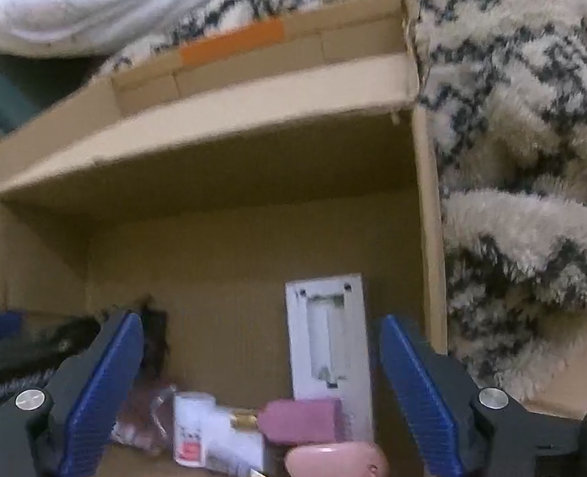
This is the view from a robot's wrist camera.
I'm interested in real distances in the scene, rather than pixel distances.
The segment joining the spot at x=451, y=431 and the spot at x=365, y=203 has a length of 189 millimeters.
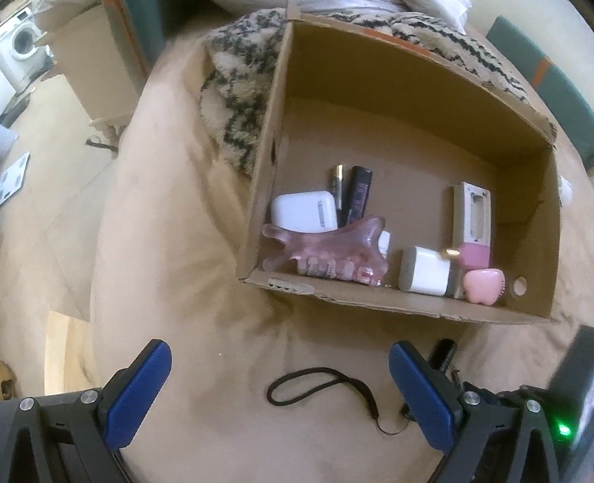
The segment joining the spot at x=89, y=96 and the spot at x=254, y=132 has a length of 776 millimeters.
